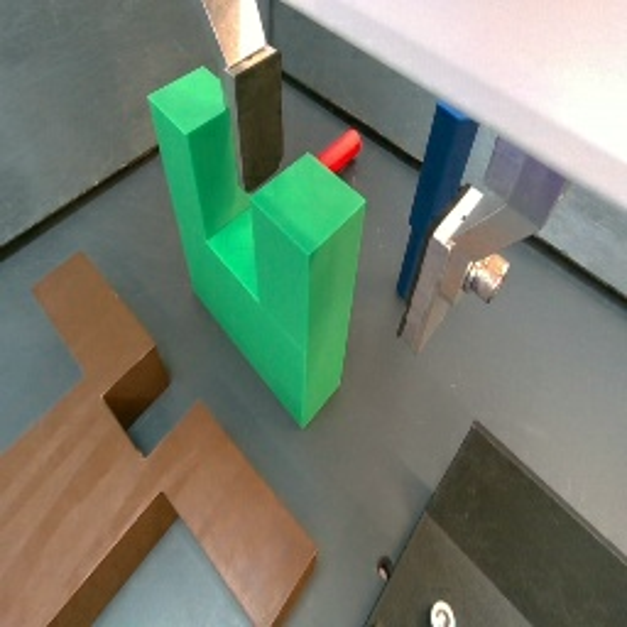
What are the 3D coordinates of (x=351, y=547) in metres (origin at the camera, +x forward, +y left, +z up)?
(0.178, -0.021, -0.081)

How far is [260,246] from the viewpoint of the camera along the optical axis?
148 mm

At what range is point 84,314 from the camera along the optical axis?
19.6 cm

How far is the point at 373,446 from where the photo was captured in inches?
7.91

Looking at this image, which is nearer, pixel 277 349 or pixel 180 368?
pixel 277 349

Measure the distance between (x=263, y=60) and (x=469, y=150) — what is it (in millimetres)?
98

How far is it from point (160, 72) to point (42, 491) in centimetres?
25.1

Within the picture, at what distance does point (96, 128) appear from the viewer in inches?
11.03

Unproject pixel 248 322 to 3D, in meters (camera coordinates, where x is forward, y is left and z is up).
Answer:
(0.193, 0.029, -0.002)

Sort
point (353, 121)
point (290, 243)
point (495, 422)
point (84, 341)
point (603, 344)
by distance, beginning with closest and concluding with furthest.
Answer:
point (290, 243), point (84, 341), point (495, 422), point (603, 344), point (353, 121)

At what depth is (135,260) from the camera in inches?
10.07

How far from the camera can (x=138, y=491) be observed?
157 millimetres

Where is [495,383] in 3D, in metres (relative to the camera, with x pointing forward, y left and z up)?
(0.221, -0.110, -0.029)

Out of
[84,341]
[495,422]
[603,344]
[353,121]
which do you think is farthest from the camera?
[353,121]

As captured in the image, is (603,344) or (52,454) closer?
(52,454)

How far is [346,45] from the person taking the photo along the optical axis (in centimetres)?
32.7

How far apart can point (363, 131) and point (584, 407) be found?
0.727 feet

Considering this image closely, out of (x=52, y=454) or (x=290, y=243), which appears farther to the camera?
(x=52, y=454)

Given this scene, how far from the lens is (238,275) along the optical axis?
18.0 cm

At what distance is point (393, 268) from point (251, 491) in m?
0.152

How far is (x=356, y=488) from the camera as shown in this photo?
0.191 meters

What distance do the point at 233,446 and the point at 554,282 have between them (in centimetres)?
22.7

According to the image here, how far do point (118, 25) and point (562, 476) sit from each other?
0.365m
